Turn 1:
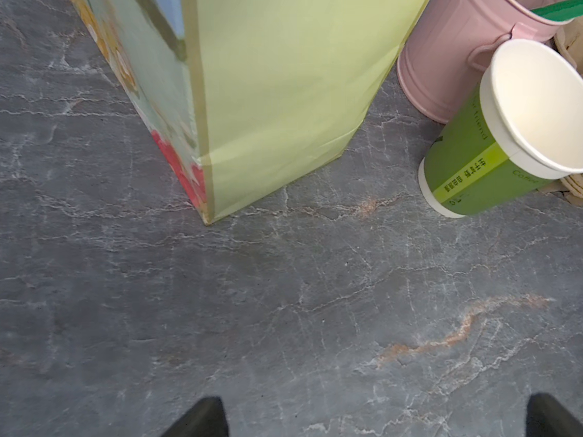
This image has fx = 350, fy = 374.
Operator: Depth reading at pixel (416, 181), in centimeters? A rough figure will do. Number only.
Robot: 28
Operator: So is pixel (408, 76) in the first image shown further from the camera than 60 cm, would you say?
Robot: No
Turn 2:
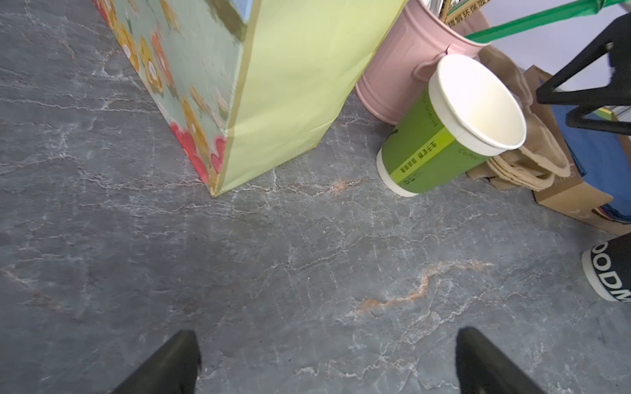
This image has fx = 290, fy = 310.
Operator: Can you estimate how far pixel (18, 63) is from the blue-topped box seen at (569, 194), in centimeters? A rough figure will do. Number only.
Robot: 57
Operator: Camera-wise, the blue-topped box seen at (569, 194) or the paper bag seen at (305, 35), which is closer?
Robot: paper bag
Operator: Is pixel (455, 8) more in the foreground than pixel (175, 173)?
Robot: No
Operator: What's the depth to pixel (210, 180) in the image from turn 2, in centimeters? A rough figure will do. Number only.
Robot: 22
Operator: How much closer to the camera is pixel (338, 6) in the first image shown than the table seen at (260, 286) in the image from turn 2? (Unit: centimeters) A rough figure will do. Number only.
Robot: 10
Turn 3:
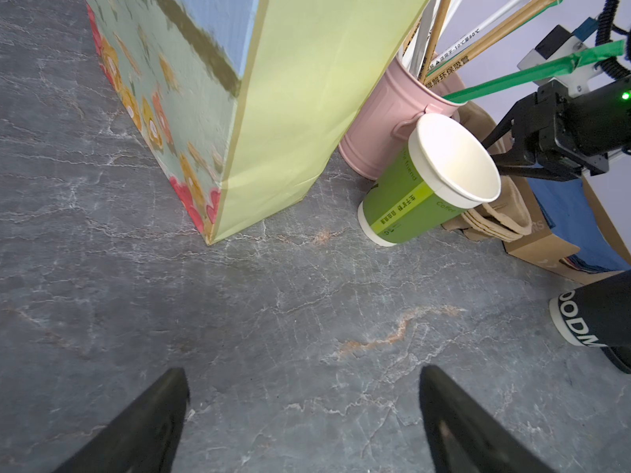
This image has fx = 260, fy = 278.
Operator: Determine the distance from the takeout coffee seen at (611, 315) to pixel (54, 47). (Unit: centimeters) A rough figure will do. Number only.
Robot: 64
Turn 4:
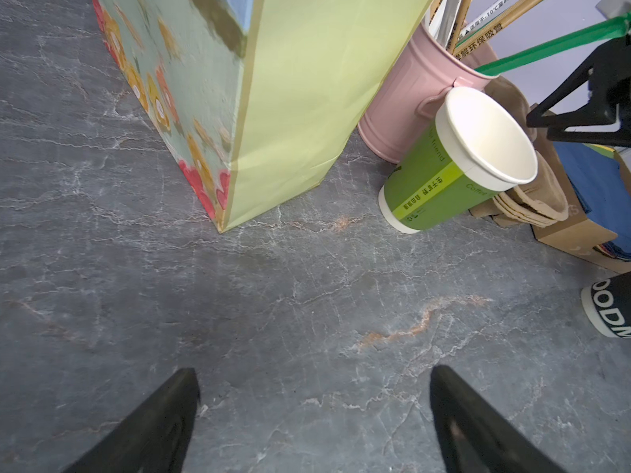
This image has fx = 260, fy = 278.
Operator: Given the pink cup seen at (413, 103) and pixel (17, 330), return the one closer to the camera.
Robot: pixel (17, 330)
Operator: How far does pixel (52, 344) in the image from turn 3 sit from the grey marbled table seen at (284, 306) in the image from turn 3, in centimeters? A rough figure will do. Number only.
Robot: 15
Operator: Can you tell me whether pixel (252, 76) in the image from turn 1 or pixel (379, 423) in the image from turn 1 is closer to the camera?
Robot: pixel (252, 76) in the image from turn 1
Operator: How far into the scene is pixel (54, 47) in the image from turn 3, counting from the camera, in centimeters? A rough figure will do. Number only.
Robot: 23
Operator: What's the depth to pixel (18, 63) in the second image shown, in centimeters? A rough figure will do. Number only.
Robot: 21
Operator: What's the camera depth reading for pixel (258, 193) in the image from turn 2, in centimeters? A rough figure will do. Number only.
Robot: 24
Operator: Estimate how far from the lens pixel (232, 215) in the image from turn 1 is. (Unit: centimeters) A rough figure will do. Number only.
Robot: 24
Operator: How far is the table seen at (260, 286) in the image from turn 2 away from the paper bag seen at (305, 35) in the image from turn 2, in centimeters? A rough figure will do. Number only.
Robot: 16
